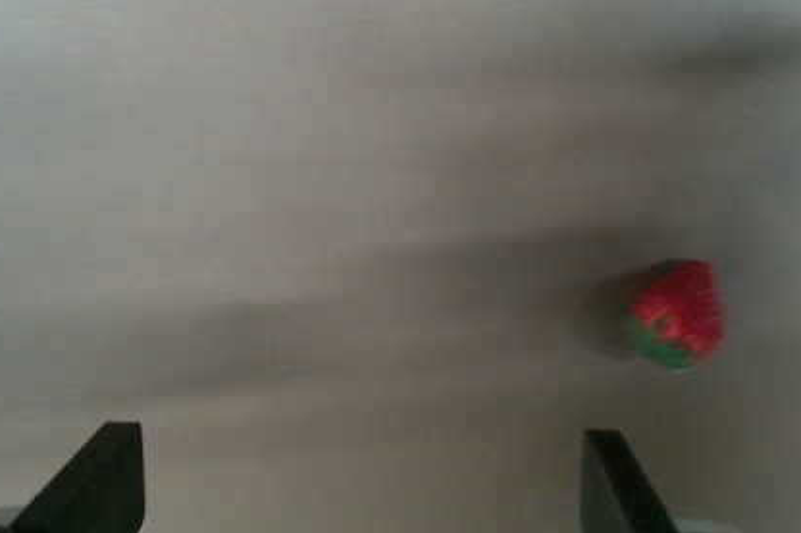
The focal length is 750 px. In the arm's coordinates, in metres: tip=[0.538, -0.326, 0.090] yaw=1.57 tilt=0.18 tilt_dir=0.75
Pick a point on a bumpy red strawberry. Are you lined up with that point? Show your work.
Bumpy red strawberry: pixel (676, 329)
Going straight down, the gripper lands at: (345, 310)
Error right in the image ≈ 0.107 m
Error up in the image ≈ -0.004 m
Image right, in the arm's axes = (cos(yaw), sin(yaw)) = (cos(1.57), sin(1.57)) = (0.001, 1.000)
Image up, in the arm's axes = (-sin(yaw), cos(yaw)) = (-1.000, 0.001)
Move = error right * image right + error up * image up = 0.107 * (0.001, 1.000) + (-0.004) * (-1.000, 0.001) = (0.004, 0.107) m
Goal = tip + move = (0.538, -0.326) + (0.004, 0.107) = (0.542, -0.219) m
Length of the move = sqrt(0.004^2 + 0.107^2) = 0.107 m
Lined up (within 0.02 m)? 0.107 >= 0.02, so no
